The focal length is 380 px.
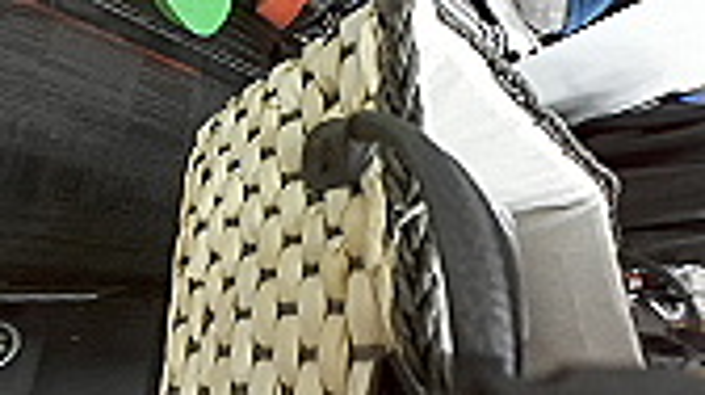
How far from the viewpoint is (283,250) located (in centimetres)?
17.1

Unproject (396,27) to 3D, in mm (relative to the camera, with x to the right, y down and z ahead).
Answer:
(21, -79, 164)

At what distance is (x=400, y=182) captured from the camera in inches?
5.60

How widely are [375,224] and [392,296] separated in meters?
0.026

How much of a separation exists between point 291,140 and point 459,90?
0.117m

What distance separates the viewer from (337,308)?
14.3 cm

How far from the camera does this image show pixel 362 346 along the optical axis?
0.132 m

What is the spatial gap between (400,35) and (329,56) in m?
0.035

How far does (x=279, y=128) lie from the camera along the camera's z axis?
7.59 inches

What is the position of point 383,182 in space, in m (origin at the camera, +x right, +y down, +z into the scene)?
(0.014, -0.009, 0.142)

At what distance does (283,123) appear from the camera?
193mm

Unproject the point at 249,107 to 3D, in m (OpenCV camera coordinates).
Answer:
(-0.056, -0.058, 0.216)

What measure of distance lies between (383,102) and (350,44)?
3.7cm

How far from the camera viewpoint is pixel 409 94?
15.7 cm

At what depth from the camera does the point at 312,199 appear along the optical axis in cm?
16.5

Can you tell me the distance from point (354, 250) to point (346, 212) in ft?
0.052

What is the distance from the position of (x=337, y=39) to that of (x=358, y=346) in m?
0.136

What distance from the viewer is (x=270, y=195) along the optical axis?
0.186 m
